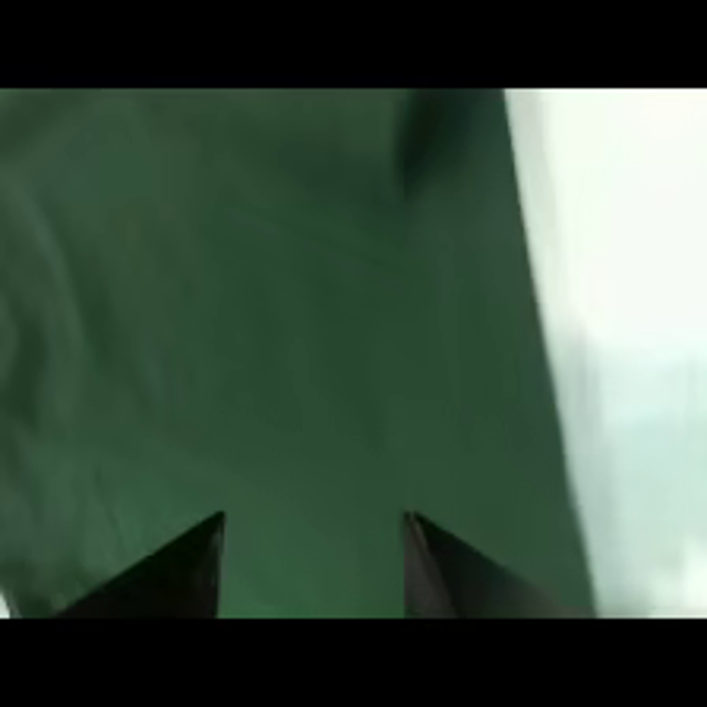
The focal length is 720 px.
Point (654, 516) sits 25.5 centimeters from the camera.
The estimated depth of point (607, 137) from the camera is 22.3 centimeters.
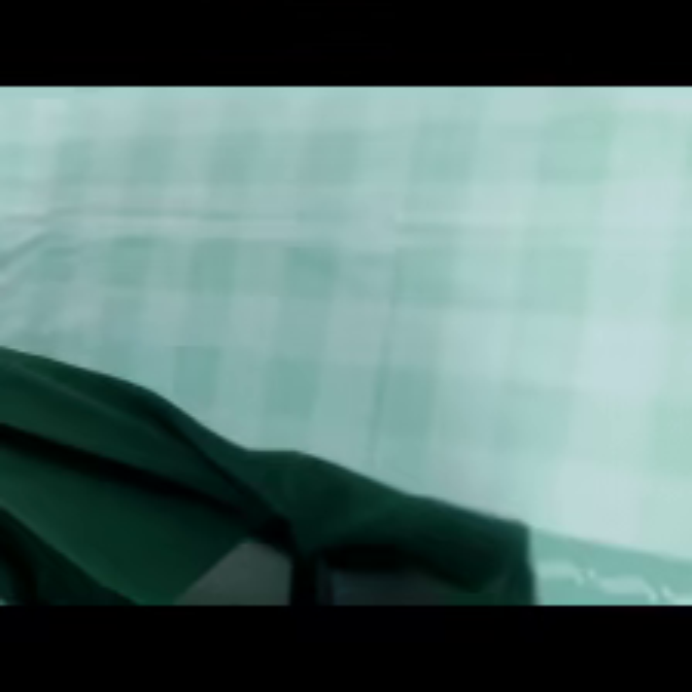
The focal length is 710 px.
Point (548, 288) sits 41.8 centimeters from the camera.
The estimated depth of point (329, 211) from the camera is 48.4 centimeters.
